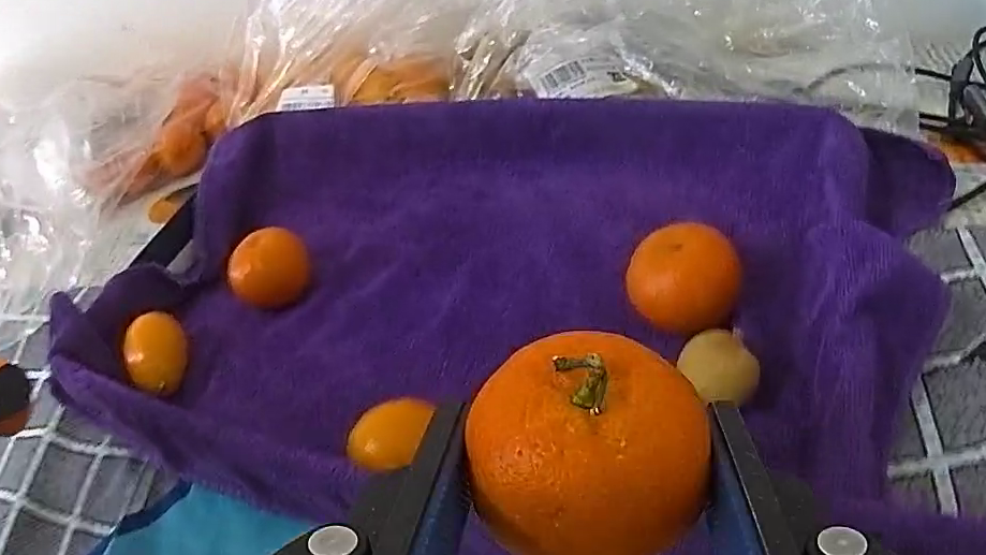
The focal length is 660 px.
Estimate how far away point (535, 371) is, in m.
0.10
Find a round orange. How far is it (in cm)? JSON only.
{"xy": [685, 276], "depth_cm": 22.5}
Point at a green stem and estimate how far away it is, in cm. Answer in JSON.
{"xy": [590, 390], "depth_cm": 9.8}
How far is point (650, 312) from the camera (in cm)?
23.3
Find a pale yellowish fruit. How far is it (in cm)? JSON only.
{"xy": [719, 364], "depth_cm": 19.9}
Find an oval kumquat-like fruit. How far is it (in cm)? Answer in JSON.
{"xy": [156, 351], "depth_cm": 24.1}
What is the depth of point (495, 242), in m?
0.29
